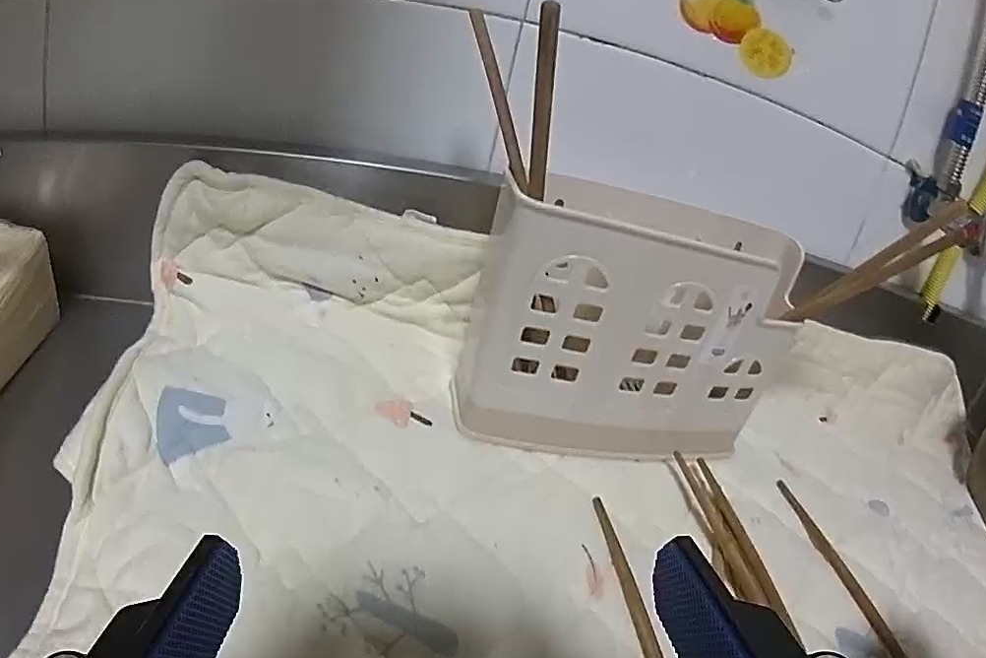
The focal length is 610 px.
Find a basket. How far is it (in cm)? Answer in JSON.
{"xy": [624, 329], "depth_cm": 30.3}
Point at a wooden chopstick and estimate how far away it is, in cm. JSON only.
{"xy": [815, 534], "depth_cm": 32.3}
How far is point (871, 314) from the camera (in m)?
0.450
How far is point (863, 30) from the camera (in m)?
0.326
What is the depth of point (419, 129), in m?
0.379
